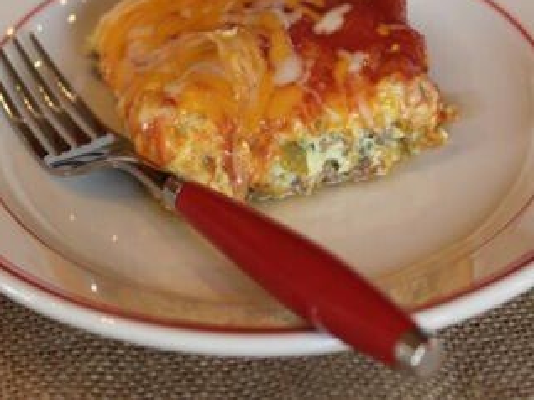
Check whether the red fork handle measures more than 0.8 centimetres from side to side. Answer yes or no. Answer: yes
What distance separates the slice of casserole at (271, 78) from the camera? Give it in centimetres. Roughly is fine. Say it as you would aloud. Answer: seventy-one centimetres
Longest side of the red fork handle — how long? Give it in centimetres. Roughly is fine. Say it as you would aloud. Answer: ten centimetres
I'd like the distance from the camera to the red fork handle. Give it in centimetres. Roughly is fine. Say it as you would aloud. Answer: sixty-one centimetres
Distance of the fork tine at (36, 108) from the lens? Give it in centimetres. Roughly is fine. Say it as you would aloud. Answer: seventy-four centimetres
